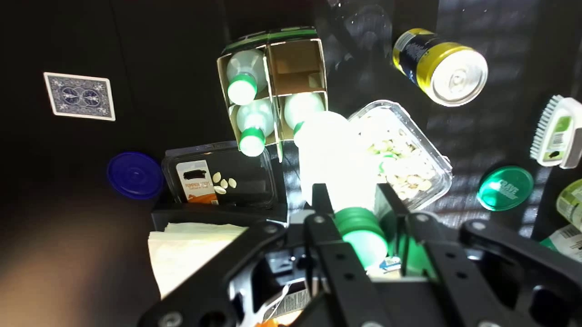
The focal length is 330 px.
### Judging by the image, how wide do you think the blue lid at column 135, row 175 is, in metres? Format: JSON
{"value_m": 0.092}

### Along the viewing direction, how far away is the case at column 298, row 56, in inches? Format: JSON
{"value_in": 14.3}

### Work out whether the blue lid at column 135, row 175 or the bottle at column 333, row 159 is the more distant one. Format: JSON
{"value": "blue lid"}

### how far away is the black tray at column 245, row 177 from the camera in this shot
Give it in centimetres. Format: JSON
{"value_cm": 54.4}

